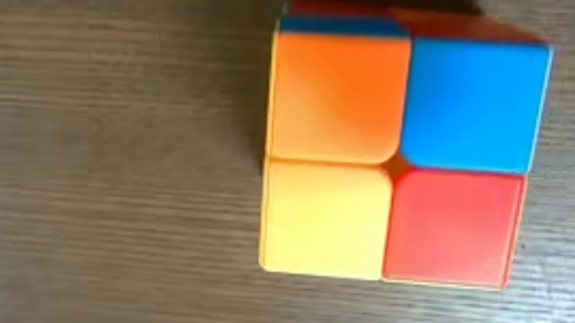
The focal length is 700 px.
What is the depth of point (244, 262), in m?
0.198
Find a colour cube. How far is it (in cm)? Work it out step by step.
Pixel: (407, 86)
Opposite edges: (267, 133), (533, 158)
Size in the image = √((533 - 267)² + (158 - 133)²) = 267 px
True size ≈ 5.0 cm
Depth = focal length · true size / size in the image = 700 · 5.0 / 267 = 13.1 cm
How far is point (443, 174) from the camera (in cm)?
13.3
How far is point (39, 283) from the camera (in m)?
0.208
